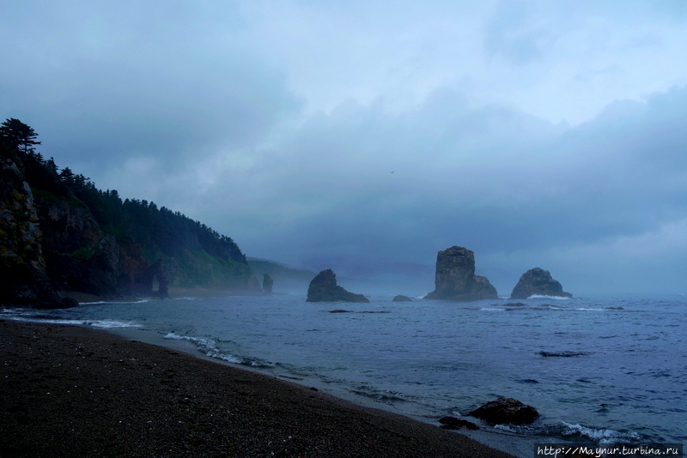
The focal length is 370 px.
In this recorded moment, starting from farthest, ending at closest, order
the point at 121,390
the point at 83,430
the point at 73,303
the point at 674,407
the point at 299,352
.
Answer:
the point at 73,303
the point at 299,352
the point at 674,407
the point at 121,390
the point at 83,430

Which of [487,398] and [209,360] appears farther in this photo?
[209,360]

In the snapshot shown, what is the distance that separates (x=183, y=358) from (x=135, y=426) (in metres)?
10.1

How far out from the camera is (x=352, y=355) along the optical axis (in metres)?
22.5

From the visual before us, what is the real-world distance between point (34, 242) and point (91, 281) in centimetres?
2951

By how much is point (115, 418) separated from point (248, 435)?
267 cm

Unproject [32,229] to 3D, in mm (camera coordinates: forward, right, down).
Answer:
(43469, -36648, 51)

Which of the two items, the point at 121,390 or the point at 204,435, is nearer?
the point at 204,435

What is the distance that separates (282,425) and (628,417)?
36.0 feet

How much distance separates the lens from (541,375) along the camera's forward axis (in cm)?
1716

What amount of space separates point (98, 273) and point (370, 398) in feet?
254

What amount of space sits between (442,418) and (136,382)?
345 inches

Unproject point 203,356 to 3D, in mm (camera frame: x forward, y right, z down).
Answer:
(19703, -7492, 6805)

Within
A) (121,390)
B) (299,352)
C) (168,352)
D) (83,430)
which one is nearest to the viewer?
(83,430)

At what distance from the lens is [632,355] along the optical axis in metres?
22.4

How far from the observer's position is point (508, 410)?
427 inches

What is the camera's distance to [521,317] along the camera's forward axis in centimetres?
5644

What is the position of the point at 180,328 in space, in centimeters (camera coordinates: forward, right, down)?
(3341, -1472, 905)

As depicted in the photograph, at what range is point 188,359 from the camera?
52.4 feet

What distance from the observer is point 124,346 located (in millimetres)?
17781

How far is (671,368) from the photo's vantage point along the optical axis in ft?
60.7

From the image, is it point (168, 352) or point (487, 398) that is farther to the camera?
point (168, 352)

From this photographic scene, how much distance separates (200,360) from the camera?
648 inches
